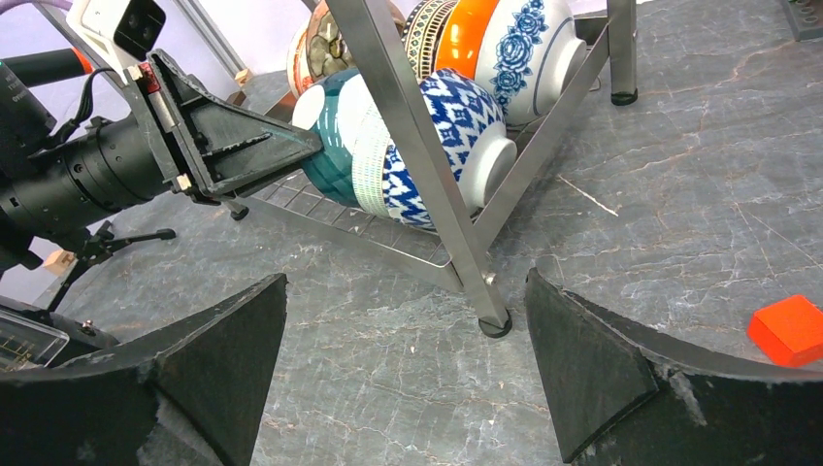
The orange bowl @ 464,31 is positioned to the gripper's right.
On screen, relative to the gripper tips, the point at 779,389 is lower.
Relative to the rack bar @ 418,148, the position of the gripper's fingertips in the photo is lower.
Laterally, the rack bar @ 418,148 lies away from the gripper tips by 0.6 cm right.
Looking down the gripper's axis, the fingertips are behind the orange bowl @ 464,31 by 23.0 cm.
